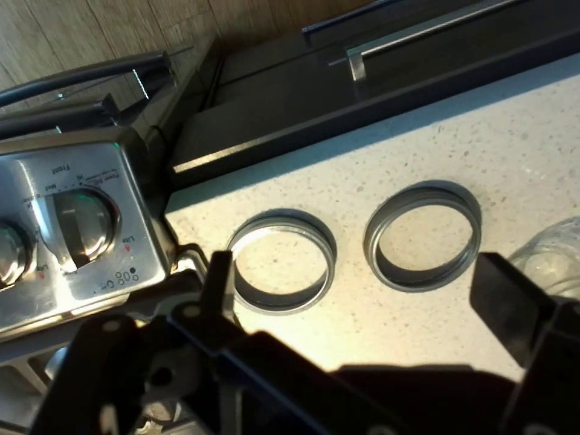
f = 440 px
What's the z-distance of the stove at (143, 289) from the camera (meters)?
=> Roughly 0.328 meters.
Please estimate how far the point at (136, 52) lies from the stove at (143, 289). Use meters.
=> It's about 0.977 meters.
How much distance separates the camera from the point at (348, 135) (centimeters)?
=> 33.8 centimeters or so.
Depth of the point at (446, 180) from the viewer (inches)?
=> Roughly 13.1 inches from the viewpoint.
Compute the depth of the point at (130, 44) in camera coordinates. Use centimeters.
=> 111.8 centimeters from the camera.
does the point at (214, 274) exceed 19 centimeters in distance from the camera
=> no
